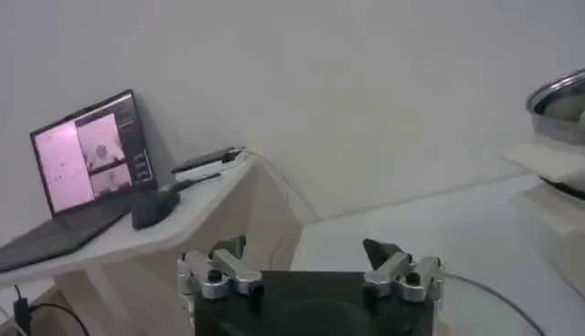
1. Work out how far pixel x=201, y=168 is from the camera's viewpoint.
[A] 26.1 inches [B] 45.5 inches
A
2. In terms of distance from the camera, does pixel x=207, y=241 exceed pixel x=305, y=164?
[A] No [B] Yes
B
3. Tell me the distance from the camera to pixel x=316, y=19.
[A] 49.4 inches [B] 23.6 inches [C] 103.4 inches [D] 11.3 inches
B
4. i need the depth for the laptop at x=88, y=151
[A] 11.1 inches [B] 18.4 inches [C] 30.5 inches
C
5. If you measured straight from pixel x=201, y=168 to the laptop at x=88, y=151 with a ruler, what would you get?
[A] 33.2 inches [B] 13.8 inches [C] 21.4 inches [D] 8.8 inches
B
